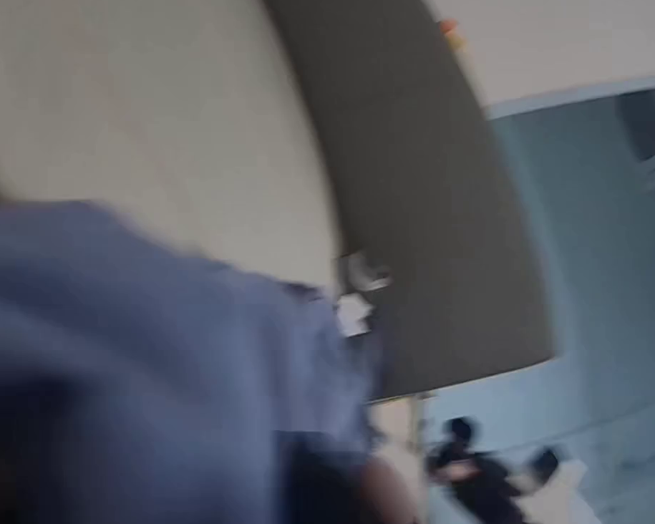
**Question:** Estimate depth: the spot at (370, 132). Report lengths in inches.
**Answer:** The camera is 41.4 inches from the spot at (370, 132).

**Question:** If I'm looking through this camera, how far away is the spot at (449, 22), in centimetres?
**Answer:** Depth: 113.1 centimetres.

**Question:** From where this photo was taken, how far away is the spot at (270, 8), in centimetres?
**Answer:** Depth: 115.7 centimetres.

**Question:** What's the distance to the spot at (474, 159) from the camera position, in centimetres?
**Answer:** Roughly 100.3 centimetres.

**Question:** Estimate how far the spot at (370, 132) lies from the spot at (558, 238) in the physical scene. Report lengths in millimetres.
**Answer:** approx 3307 millimetres

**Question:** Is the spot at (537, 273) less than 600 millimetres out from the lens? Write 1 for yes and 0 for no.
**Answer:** 0

